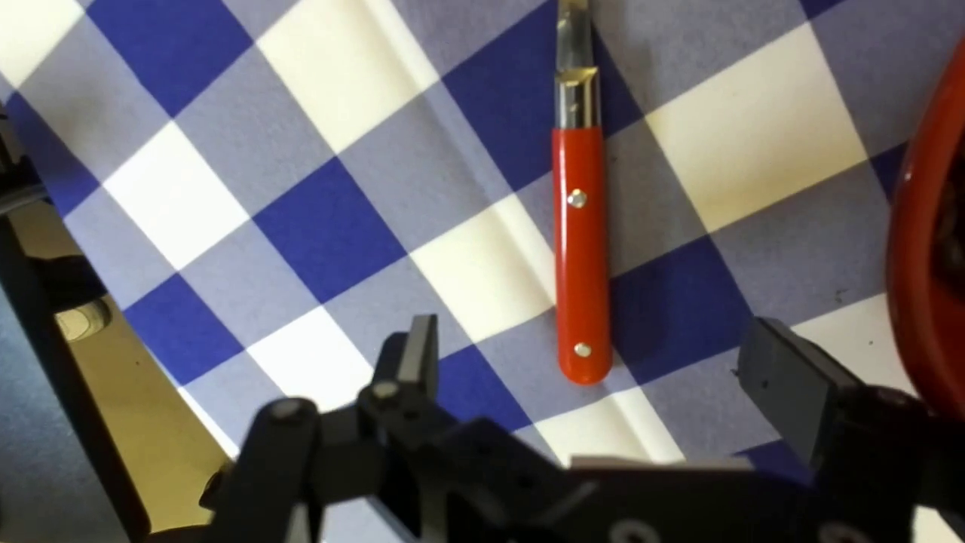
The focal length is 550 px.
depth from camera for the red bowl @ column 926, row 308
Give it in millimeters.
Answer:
The camera is 110 mm from the red bowl @ column 926, row 308.
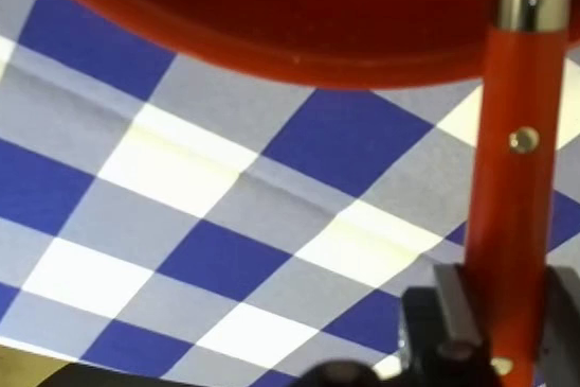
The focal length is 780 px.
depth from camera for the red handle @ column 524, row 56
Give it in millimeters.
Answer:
The camera is 141 mm from the red handle @ column 524, row 56.
